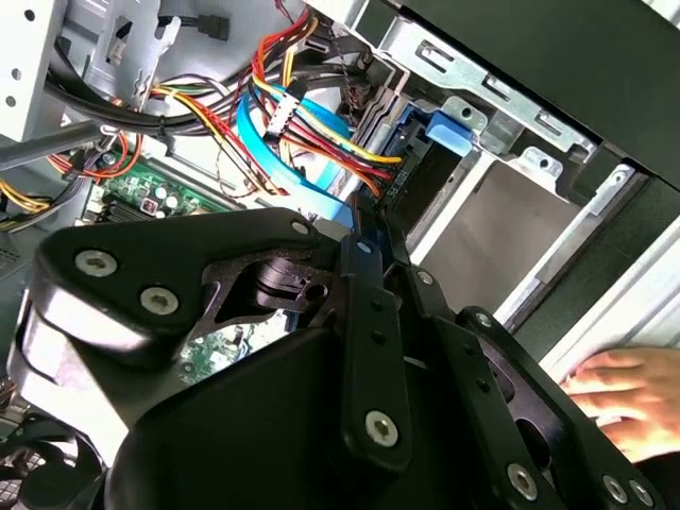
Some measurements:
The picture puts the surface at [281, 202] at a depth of 31.8 centimetres.
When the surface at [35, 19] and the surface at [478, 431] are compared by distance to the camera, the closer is the surface at [478, 431].
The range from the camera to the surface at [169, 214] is 31.2 centimetres.
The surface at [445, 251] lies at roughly 31.1 centimetres from the camera.
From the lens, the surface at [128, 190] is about 30.9 centimetres away.
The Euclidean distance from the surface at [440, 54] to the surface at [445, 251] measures 19.5 centimetres.
